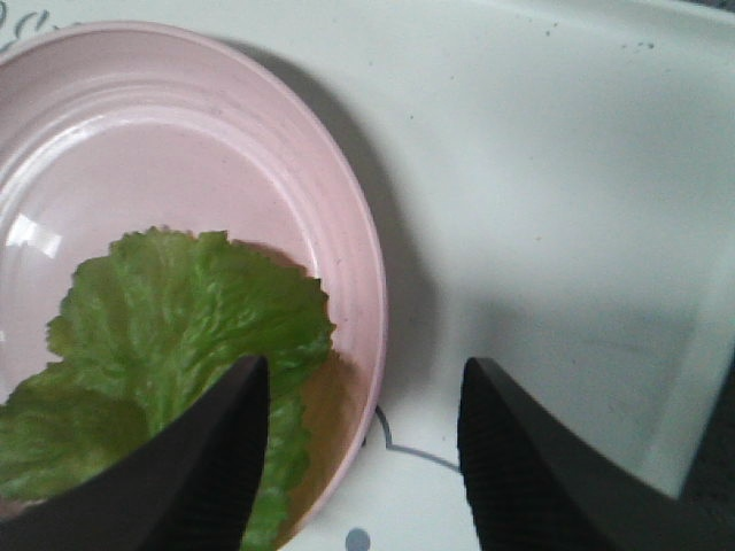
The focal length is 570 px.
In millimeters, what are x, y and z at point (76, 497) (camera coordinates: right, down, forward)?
(-35, 29, 68)

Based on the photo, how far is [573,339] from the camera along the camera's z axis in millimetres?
190

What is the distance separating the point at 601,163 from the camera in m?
0.190

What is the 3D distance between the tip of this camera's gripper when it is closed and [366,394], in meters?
0.066

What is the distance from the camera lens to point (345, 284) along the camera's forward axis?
201mm

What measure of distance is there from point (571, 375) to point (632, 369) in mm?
19

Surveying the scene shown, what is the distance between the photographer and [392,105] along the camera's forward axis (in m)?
0.204

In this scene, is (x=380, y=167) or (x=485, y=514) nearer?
(x=485, y=514)

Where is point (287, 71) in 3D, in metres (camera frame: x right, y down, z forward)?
(-0.030, -0.069, 0.213)

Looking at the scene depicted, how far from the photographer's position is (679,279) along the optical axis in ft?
0.602

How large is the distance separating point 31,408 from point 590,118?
20.4 cm

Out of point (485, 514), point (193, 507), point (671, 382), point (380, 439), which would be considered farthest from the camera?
point (380, 439)

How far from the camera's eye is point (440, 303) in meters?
0.200

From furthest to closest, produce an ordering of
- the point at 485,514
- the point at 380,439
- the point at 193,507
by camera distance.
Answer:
the point at 380,439 > the point at 485,514 > the point at 193,507

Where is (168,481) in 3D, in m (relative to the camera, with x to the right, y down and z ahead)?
(-0.025, 0.028, 0.072)

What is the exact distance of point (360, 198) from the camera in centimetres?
18.9

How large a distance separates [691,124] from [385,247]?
0.107 m

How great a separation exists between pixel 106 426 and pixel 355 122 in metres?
0.131

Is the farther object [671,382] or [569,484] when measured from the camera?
[671,382]

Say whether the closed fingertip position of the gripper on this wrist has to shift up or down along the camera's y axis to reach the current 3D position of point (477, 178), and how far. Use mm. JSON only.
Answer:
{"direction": "up", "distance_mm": 58}

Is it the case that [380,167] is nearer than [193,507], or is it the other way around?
[193,507]

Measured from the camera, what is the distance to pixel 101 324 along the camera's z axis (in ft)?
0.638

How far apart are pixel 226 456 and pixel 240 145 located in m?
0.150

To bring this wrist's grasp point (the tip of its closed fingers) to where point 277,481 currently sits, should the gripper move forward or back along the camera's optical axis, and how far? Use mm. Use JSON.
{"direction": "forward", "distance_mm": 52}

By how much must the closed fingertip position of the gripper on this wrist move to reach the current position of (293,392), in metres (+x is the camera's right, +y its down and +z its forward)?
(-0.025, 0.014, 0.068)

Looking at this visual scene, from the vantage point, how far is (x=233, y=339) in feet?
0.612

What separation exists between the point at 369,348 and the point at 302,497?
52mm
